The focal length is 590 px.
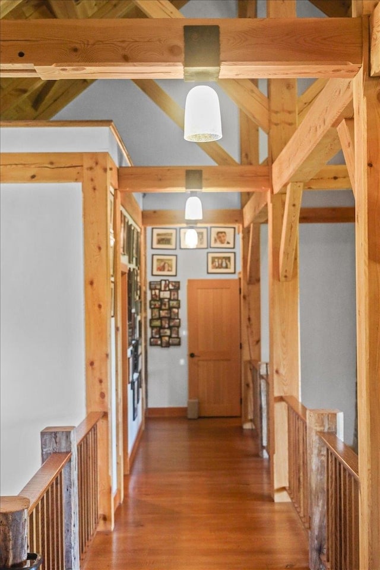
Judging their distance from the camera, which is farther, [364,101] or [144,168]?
[144,168]

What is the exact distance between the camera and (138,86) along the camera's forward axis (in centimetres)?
745

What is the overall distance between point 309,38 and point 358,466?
179 centimetres

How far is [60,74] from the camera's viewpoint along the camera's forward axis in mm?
2453

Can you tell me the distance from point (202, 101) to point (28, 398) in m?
2.67

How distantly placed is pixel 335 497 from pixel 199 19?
95.6 inches

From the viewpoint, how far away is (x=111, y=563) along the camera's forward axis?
3760mm

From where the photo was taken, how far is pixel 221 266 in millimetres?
8875

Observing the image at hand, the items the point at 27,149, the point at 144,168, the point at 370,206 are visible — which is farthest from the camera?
the point at 144,168

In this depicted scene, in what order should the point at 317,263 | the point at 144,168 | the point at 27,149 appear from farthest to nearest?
the point at 317,263
the point at 144,168
the point at 27,149

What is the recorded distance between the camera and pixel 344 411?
22.6 ft

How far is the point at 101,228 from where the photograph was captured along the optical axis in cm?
425

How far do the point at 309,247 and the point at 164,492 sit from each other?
3.24m

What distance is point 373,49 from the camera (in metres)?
2.32

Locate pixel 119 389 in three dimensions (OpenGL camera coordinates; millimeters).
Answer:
(-608, -898, -5027)

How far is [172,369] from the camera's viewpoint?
889 centimetres

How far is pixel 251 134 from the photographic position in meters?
7.29

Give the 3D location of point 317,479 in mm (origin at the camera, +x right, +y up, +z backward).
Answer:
(726, -1109, -3346)

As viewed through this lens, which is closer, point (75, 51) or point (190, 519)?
point (75, 51)

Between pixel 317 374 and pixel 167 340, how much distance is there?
272cm

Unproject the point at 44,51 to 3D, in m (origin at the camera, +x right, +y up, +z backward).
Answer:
(-0.59, 0.94, -2.37)

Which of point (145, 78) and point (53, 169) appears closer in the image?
point (145, 78)

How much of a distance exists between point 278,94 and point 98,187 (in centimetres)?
185
